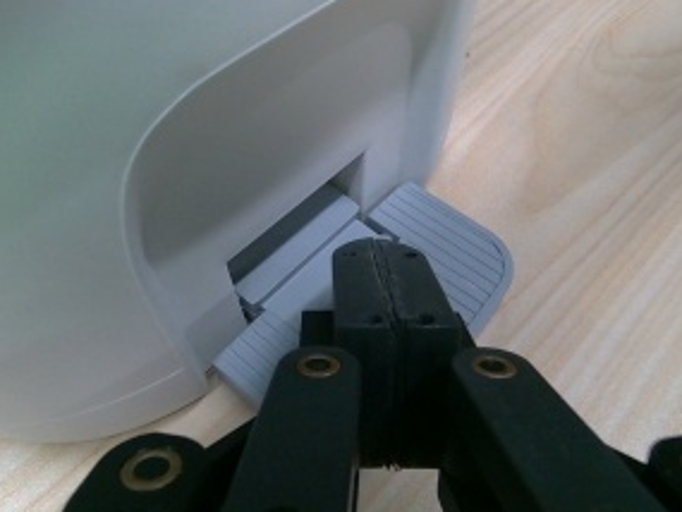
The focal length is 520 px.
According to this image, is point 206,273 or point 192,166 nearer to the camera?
point 192,166

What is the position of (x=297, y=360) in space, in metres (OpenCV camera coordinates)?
(-0.006, 0.014, 0.070)

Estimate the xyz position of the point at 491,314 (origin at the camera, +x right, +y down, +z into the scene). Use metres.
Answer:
(0.035, 0.014, 0.120)

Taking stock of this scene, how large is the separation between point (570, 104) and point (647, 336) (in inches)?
3.39

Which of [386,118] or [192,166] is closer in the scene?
[192,166]

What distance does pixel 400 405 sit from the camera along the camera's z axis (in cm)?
7.7

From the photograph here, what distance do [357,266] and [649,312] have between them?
7.7cm

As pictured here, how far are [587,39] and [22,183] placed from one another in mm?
203

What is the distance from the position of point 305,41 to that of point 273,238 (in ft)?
0.193

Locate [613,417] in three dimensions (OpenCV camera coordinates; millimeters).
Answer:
(58, 34, 110)

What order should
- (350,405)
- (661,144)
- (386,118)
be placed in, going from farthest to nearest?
(661,144)
(386,118)
(350,405)

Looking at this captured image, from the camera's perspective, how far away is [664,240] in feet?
0.452

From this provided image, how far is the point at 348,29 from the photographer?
80 mm

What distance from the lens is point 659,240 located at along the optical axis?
5.43 inches

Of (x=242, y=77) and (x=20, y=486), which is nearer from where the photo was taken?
(x=242, y=77)

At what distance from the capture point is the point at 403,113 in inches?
4.63

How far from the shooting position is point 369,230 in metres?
0.130

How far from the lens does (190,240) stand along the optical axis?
0.285 feet

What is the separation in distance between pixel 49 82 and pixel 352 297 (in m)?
0.053

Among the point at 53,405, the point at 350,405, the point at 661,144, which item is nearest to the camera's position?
the point at 350,405

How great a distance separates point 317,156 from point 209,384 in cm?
5.7

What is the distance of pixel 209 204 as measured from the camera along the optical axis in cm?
8.4

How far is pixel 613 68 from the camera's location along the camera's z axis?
0.184 m
